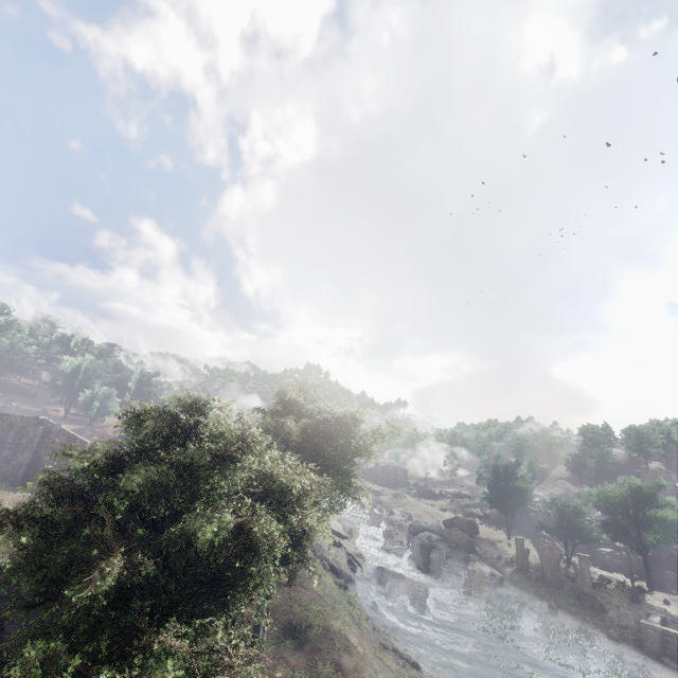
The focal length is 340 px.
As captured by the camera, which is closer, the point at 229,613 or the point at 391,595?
the point at 229,613

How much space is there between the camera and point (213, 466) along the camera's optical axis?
29.2 feet

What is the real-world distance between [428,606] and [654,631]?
61.1 ft

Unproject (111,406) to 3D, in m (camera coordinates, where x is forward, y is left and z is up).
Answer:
(58.50, 39.21, -11.61)

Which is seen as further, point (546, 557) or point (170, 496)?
point (546, 557)

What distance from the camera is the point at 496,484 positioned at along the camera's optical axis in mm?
59562

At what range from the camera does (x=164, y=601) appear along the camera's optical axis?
8.55m

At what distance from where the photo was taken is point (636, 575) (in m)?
46.1

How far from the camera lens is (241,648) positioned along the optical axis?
761 centimetres

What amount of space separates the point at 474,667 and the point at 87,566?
3147 centimetres

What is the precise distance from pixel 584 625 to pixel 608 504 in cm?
2008

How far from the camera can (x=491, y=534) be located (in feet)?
198

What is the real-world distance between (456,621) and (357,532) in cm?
1897

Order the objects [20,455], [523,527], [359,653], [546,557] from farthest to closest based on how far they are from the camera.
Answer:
1. [523,527]
2. [546,557]
3. [20,455]
4. [359,653]

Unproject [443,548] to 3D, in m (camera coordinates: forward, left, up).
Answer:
(47.66, -14.67, -29.41)

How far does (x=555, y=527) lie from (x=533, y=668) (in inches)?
925

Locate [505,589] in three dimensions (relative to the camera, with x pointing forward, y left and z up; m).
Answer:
(39.78, -19.58, -29.40)

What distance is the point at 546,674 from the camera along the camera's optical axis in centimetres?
2711

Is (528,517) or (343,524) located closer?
(343,524)

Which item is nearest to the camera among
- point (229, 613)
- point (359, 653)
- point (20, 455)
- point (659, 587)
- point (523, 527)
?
point (229, 613)

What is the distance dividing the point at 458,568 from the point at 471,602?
5.30 metres

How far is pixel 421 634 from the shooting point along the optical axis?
2905 cm

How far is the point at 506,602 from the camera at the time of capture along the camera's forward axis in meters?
38.0
